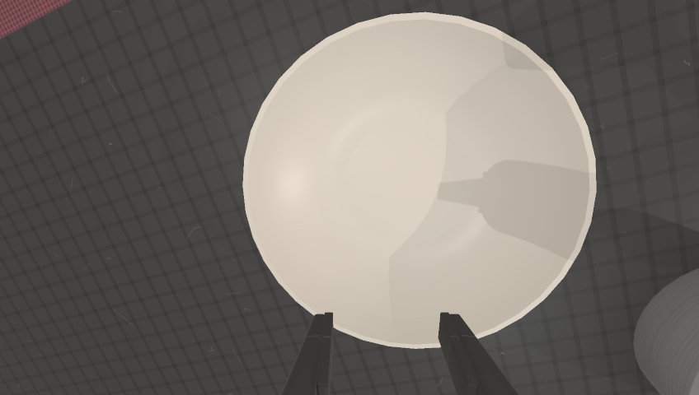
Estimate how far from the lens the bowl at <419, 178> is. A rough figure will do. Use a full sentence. From the viewpoint of this photo, the bowl at <419, 178> is 22 centimeters away.
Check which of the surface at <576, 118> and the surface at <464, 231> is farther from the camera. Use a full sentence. When the surface at <576, 118> and the surface at <464, 231> are compared by camera distance, the farther is the surface at <464, 231>.
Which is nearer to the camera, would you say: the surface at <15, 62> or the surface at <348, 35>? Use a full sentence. Between the surface at <15, 62> and the surface at <348, 35>, the one more in the foreground is the surface at <348, 35>.
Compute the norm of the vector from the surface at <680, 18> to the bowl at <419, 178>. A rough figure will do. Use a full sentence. A straight line from the surface at <680, 18> to the bowl at <419, 178> would be 16 centimeters long.
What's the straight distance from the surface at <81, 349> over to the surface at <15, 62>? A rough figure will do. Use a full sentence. As the crow flies, the surface at <81, 349> to the surface at <15, 62> is 25 centimeters.
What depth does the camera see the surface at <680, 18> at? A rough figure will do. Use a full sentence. In this image, the depth of the surface at <680, 18> is roughly 18 centimeters.
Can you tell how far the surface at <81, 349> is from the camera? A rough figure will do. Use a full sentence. Seen from the camera, the surface at <81, 349> lies at a depth of 32 centimeters.
